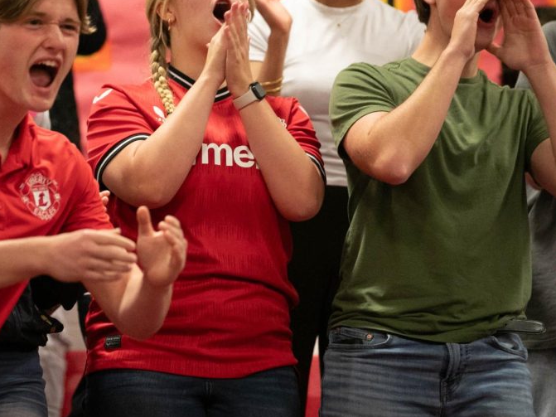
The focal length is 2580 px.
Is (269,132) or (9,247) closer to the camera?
(9,247)

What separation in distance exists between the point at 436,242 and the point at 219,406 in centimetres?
68

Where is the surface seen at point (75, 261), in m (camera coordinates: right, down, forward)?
(-0.39, 0.10, 4.98)

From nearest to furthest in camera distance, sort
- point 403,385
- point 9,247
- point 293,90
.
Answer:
point 9,247
point 403,385
point 293,90

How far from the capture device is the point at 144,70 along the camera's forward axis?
989cm

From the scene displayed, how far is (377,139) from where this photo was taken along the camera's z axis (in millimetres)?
6146

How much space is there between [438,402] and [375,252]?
0.46m

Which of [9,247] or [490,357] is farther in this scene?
[490,357]

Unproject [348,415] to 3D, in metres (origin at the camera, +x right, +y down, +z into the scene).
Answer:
(0.16, 0.48, 6.02)

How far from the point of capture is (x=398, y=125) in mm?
6096

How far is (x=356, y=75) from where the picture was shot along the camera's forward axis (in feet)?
21.6

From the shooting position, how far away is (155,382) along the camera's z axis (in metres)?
5.92

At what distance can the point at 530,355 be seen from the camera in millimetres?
7186

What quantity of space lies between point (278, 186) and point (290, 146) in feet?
0.36

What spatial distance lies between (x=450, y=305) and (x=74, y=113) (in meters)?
3.56

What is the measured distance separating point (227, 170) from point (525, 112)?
0.84 m

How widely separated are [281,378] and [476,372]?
1.53ft

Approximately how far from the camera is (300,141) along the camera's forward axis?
662cm

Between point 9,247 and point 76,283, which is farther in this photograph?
point 76,283

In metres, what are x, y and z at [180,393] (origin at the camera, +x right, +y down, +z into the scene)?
(-0.22, 0.42, 5.91)

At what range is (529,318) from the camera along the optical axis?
731cm

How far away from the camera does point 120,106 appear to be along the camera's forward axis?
6428 millimetres

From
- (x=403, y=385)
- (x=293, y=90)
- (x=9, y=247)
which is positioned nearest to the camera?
(x=9, y=247)
